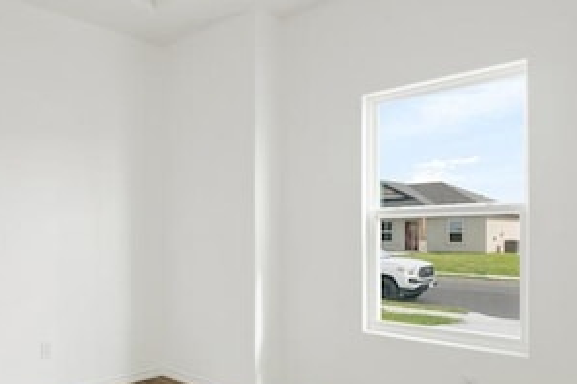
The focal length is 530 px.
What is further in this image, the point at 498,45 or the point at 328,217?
the point at 328,217

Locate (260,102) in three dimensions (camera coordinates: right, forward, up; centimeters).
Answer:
(-24, 392, 63)

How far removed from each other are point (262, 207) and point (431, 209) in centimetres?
112

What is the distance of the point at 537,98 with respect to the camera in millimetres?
3067

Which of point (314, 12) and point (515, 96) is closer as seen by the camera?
point (515, 96)

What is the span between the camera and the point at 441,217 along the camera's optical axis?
3470mm

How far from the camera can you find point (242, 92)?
3974 mm

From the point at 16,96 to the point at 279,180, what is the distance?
78.2 inches

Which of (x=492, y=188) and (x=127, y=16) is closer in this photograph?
(x=492, y=188)

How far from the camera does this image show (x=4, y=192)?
3.34m

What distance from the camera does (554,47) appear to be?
9.92 feet

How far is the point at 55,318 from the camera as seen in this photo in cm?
359

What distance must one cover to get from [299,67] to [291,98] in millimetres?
223

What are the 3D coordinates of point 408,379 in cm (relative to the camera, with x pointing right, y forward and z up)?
(69, 337, -114)

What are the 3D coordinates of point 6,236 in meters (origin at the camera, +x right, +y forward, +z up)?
(-1.93, 3.33, -0.30)

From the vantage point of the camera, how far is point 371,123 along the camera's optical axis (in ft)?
12.3

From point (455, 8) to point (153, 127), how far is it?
2.39 m

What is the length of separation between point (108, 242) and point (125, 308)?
0.57 metres

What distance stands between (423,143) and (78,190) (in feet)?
7.94

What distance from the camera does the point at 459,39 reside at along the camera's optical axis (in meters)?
3.33

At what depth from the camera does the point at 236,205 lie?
3945 millimetres
